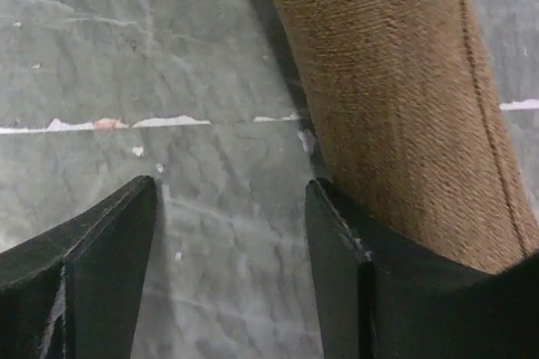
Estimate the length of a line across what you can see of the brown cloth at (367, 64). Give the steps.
Actual size ≈ 5.1 cm
Edge pixels: (305, 86), (477, 26)
Size in pixels = sqrt((477 - 305)^2 + (86 - 26)^2) = 182 px
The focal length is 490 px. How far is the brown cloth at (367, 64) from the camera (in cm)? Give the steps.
Distance = focal length * actual size / size in pixels = 490 * 5.1 / 182 = 13.7 cm
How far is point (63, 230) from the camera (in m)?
0.100
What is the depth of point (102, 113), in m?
0.152
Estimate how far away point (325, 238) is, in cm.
11.2
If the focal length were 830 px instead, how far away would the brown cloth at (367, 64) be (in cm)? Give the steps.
Distance = focal length * actual size / size in pixels = 830 * 5.1 / 182 = 23.3 cm
